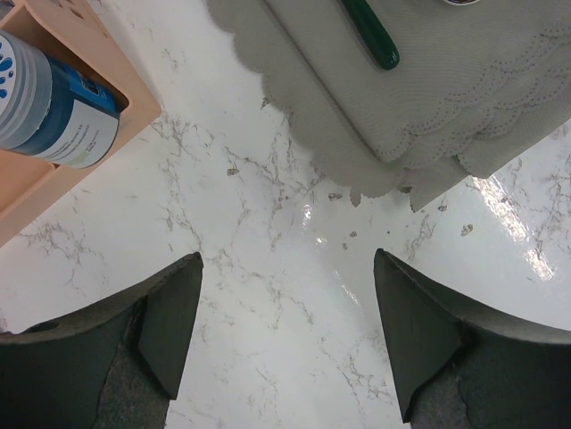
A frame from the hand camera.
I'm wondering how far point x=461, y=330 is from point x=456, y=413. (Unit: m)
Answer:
about 0.021 meters
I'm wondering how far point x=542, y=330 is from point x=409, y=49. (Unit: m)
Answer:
about 0.229 meters
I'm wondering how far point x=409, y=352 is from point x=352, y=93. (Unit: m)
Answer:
about 0.198 meters
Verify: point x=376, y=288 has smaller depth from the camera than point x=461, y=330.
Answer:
no
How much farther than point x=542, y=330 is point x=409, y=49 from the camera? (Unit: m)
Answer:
about 0.178 meters
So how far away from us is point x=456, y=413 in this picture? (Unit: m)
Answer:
about 0.076 meters
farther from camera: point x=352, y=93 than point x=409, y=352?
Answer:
yes
